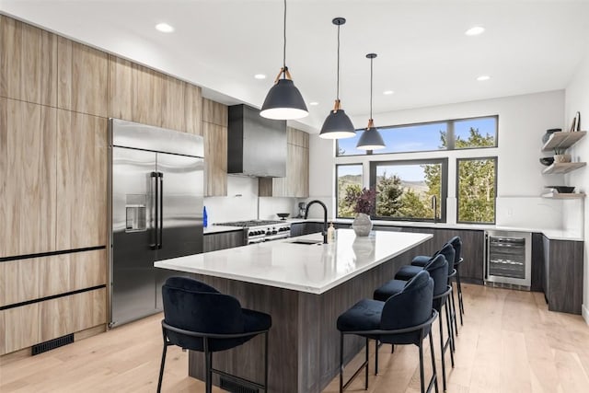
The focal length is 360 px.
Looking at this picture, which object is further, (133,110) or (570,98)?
(570,98)

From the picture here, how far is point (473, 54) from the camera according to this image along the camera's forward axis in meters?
4.15

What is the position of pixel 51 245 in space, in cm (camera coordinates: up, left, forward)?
(-42, 208, 309)

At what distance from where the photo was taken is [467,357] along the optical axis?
2.98 metres

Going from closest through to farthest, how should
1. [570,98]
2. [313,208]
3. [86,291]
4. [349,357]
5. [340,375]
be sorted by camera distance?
[340,375] → [349,357] → [86,291] → [570,98] → [313,208]

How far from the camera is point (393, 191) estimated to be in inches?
272

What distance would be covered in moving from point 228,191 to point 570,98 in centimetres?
514

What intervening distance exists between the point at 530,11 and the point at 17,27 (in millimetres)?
4295

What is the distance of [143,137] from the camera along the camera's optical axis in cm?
378

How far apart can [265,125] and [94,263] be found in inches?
131

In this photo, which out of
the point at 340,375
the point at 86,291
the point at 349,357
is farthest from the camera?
the point at 86,291

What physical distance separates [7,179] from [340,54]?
3.42 m

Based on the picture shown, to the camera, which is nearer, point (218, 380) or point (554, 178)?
point (218, 380)

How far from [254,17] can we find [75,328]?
3266 millimetres

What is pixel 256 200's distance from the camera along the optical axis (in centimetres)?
663

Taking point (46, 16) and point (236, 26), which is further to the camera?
point (236, 26)

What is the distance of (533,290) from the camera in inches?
203

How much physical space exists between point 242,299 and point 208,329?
59 centimetres

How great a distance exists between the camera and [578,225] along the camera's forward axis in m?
4.37

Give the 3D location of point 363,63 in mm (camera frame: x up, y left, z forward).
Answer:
(1629, -837, 4422)

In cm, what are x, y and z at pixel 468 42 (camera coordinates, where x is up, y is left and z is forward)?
(163, -184, 383)

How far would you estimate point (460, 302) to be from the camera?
4000mm

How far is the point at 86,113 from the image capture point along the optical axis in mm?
3344
